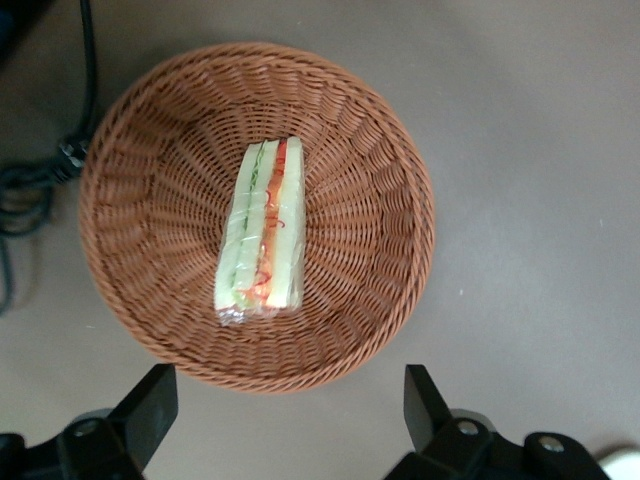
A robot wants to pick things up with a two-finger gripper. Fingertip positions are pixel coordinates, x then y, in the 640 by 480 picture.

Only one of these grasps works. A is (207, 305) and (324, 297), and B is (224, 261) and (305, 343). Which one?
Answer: A

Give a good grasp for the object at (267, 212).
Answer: [[208, 270], [314, 260]]

